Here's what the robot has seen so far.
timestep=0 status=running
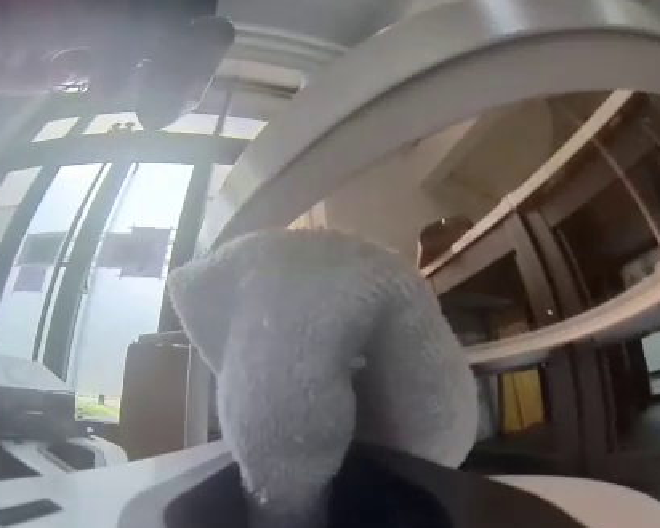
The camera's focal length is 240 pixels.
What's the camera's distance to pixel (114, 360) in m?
1.05 m

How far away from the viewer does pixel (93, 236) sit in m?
1.34 m

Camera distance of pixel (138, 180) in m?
1.76 m

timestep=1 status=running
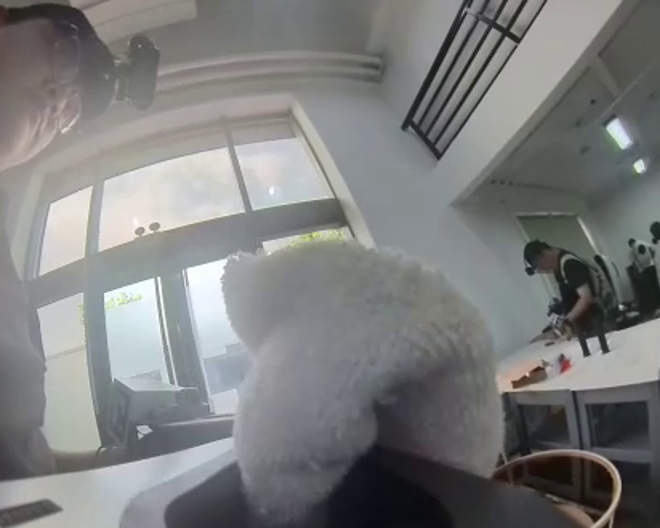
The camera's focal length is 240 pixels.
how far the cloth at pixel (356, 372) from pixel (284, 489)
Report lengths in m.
0.05 m

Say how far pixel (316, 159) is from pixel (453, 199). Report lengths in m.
1.61 m

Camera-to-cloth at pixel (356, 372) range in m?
0.07 m

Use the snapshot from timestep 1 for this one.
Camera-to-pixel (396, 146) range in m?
2.95 m

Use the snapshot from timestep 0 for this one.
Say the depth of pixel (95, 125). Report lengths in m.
1.92 m

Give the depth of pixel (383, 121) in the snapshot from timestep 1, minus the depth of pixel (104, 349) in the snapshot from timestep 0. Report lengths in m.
2.11 m

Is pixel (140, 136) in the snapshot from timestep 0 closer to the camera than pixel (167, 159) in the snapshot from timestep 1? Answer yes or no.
yes

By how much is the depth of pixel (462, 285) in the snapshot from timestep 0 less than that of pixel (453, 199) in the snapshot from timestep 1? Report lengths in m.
1.90 m

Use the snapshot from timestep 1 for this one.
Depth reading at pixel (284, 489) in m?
0.06 m

